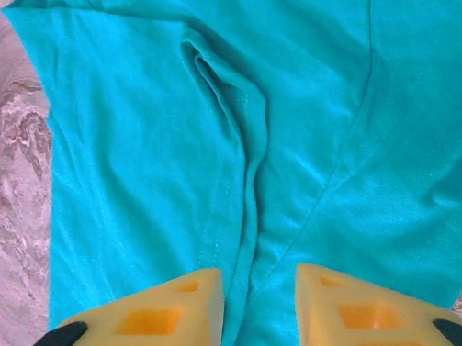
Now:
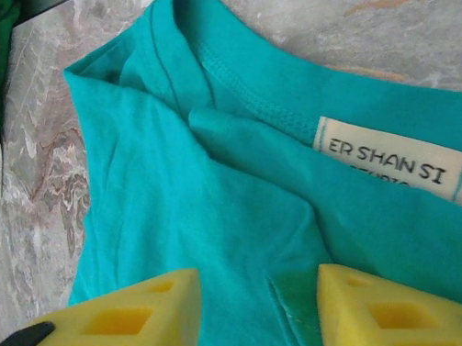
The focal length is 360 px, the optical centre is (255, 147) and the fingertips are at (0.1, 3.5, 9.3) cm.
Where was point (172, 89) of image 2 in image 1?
out of view
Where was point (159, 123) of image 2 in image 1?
[83, 23]
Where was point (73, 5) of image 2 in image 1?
out of view
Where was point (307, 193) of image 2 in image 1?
[180, 13]
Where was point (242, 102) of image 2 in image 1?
out of view
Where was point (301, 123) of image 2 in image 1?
out of view
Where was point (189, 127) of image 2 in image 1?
[104, 10]
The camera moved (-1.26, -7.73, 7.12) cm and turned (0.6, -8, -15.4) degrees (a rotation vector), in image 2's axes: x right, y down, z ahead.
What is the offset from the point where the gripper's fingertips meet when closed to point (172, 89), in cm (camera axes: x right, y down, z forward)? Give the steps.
In image 1: out of view, so can't triangulate
Estimated depth ≈ 13.7 cm
Right of the camera = (x - centre x) * depth / focal length = (172 - 255) * 13.7 / 360 = -3.2 cm
Down from the camera = (y - centre y) * depth / focal length = (89 - 147) * 13.7 / 360 = -2.2 cm
From the fingertips = (right, down, depth) - fingertips = (-3.2, -2.2, 13.7) - (0.1, 3.5, 9.3) = (-3.3, -5.7, 4.4) cm
Between the fingers? no
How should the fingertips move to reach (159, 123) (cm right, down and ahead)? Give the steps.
In image 1: (83, 23)
Lens distortion: small
With the camera's turn undone = (83, 23) rotated by (-0.6, 8, 15.4) degrees = (177, 0)
Disparity in y = 0 - 123 = -123 px
Pixels from centre = 0 - 147 = -147 px
Depth = (focal length * move down - pixels from centre * move ahead) / disparity = (360 * (-7.73) - (-147) * 7.12) / (-123) = (-2782.8 - (-1046.64)) / (-123) = -1736.16 / (-123) = 14.1 cm
Right of the camera = (x - centre x) * depth / focal length = (159 - 255) * 14.1 / 360 = -3.8 cm
Down from the camera = (y - centre y) * depth / focal length = (123 - 147) * 14.1 / 360 = -0.9 cm
From the fingertips = (right, down, depth) - fingertips = (-3.8, -0.9, 14.1) - (0.1, 3.5, 9.3) = (-3.9, -4.4, 4.8) cm
Between the fingers? no
